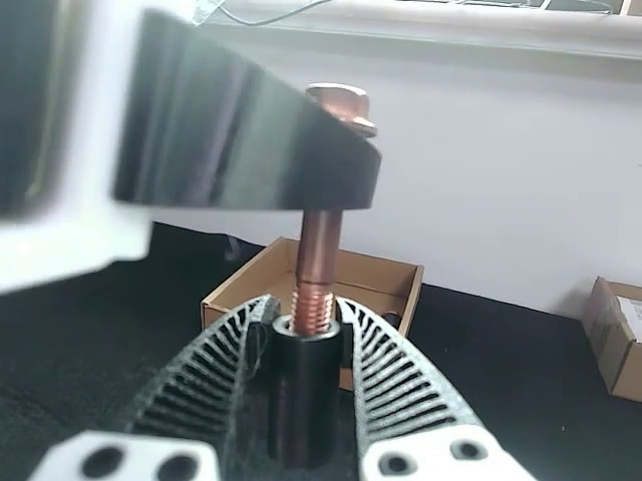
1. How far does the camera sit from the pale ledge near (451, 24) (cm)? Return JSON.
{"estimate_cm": 39.1}
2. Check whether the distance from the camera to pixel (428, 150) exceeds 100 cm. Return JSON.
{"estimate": false}
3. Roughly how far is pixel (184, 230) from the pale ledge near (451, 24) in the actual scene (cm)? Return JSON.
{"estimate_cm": 44.1}
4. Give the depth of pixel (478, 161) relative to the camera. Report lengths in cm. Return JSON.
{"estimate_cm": 43.8}
